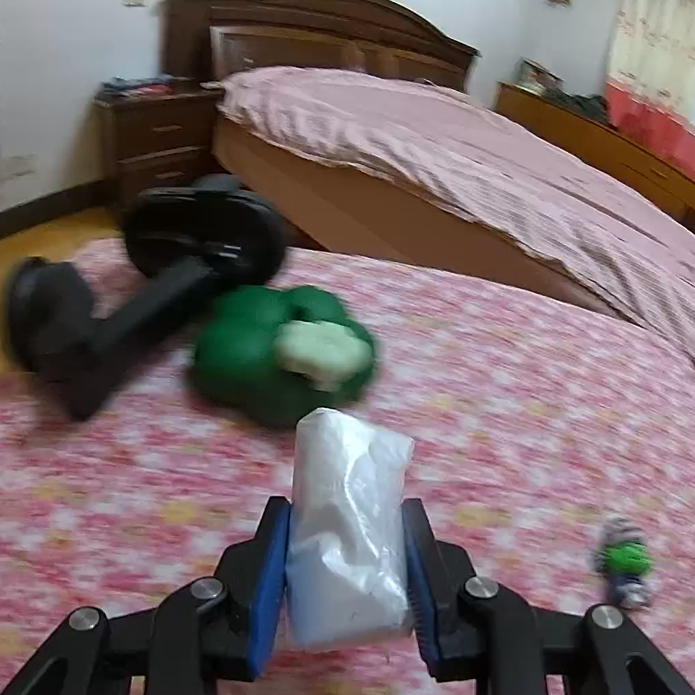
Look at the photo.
<question>Please state which is smaller in reality, the green plush toy or the white plastic bag @ (346,549). Return JSON.</question>
<answer>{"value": "white plastic bag"}</answer>
<question>If someone slid the white plastic bag @ (346,549) over to the green plush toy, would it travel up or down in the frame? Return JSON.</question>
<answer>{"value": "up"}</answer>
<question>Relative to the white plastic bag @ (346,549), is the green plush toy farther from or closer to the camera? Return JSON.</question>
<answer>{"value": "farther"}</answer>
